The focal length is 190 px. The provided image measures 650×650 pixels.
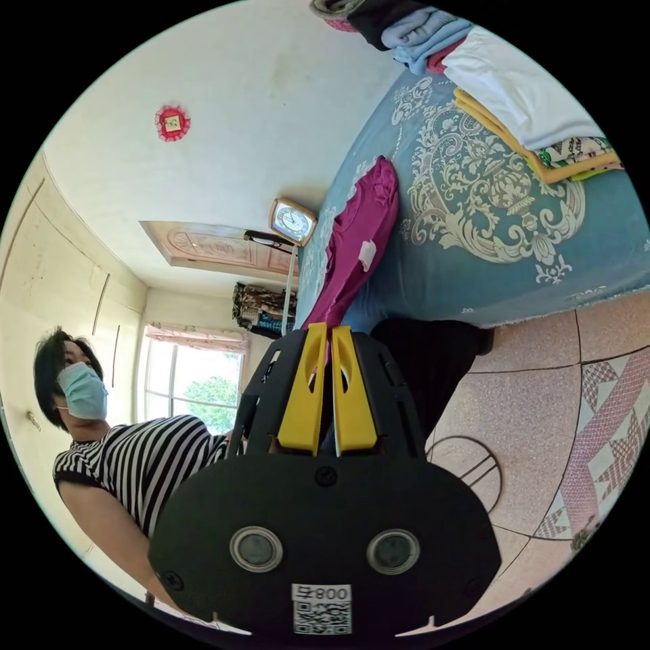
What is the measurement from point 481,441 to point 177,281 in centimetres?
446.6

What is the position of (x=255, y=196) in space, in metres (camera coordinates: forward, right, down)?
(1.270, -0.598, -1.099)

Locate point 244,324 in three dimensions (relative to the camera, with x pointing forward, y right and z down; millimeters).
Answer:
(3018, -1405, -94)

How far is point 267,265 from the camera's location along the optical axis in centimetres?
258.8

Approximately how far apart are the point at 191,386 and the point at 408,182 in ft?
15.130

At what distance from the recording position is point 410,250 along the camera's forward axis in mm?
371

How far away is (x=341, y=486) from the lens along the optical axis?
0.139 ft

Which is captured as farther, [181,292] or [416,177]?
[181,292]

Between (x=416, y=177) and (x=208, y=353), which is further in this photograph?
(x=208, y=353)

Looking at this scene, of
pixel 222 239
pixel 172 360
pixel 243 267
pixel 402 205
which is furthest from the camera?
pixel 172 360

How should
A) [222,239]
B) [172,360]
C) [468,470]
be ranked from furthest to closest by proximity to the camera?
[172,360] → [222,239] → [468,470]

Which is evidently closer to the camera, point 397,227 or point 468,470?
point 397,227

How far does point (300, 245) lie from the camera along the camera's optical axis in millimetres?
1693

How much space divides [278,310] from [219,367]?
6.420ft

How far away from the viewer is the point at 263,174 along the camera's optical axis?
1.055 metres

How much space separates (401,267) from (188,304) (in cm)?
428.6

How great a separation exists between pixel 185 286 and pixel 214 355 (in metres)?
1.535

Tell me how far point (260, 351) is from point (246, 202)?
2836mm

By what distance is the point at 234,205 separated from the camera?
135.2cm

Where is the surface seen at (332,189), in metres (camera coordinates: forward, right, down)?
(1.110, 0.028, -0.981)

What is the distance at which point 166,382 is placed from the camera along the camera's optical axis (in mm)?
3180

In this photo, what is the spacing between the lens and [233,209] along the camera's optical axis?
1.401 m

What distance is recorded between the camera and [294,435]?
6.1 centimetres
